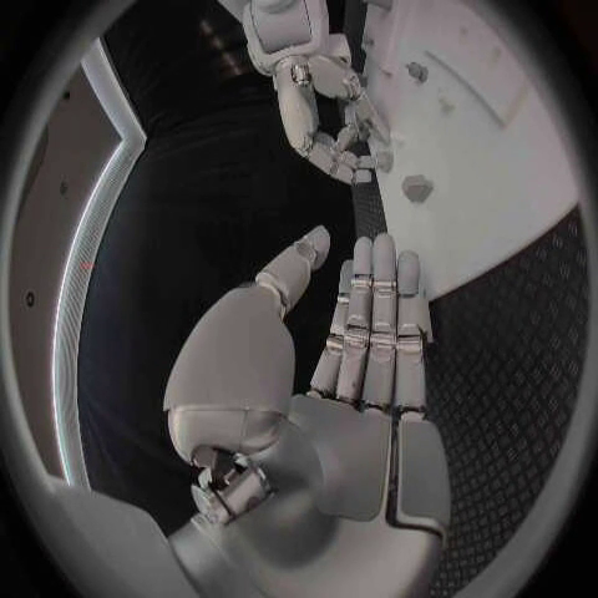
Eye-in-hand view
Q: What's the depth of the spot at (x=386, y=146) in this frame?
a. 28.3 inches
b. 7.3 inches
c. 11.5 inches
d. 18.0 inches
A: b
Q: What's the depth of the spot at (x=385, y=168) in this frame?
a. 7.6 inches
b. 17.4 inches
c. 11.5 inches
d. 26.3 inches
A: a
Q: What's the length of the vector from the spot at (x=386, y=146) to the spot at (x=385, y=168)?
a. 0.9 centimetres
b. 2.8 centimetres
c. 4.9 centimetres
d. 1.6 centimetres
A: b
